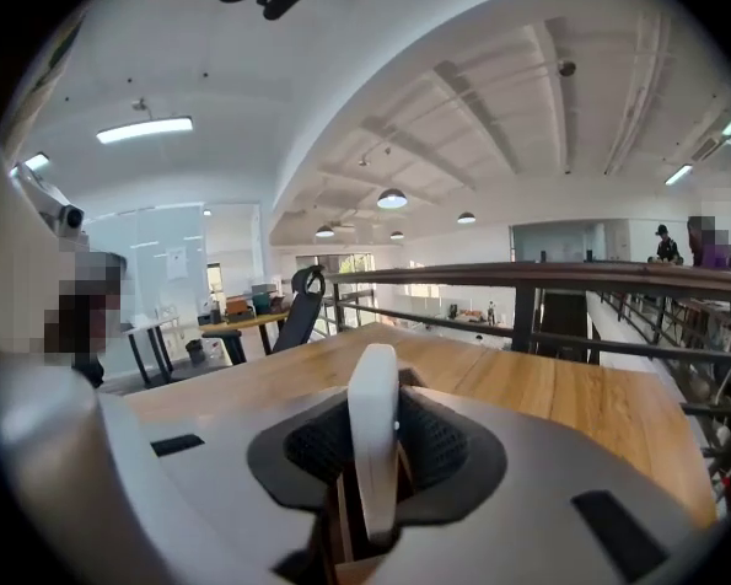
(1) How far back from the lens is the surface at <264, 180>, in meters?
Solution: 3.16 metres
(2) Distance of the surface at <263, 230> from the lens, in meters?
Solution: 3.27 metres
(3) So how far away from us is the surface at <541, 278> in this picture, in meters?
Solution: 0.47 metres
(4) what depth is the surface at <536, 343> at
Give it in meters.
Solution: 0.50 metres
(5) Can you tell how far the surface at <425, 167> is from the camera, in meters?
Solution: 4.28 metres
(6) I want to know how far the surface at <381, 171> is from the camera. Give it in meters.
Solution: 4.52 metres
